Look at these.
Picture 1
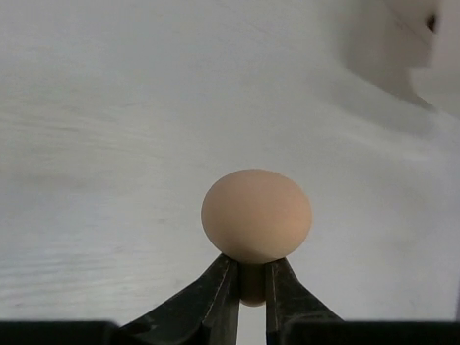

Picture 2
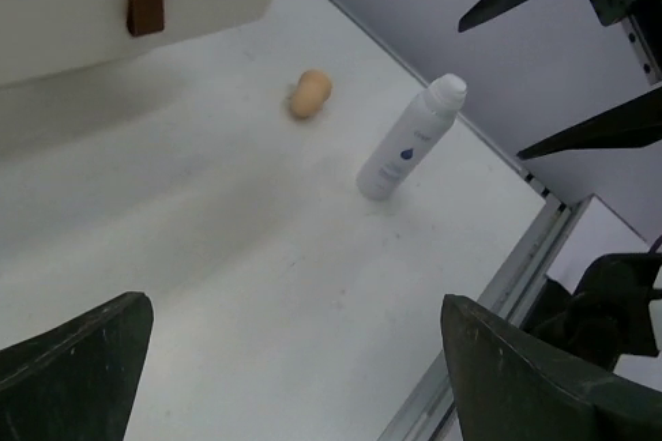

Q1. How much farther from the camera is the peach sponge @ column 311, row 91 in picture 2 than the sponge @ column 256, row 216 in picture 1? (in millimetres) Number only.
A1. 441

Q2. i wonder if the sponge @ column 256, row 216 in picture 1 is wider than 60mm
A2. no

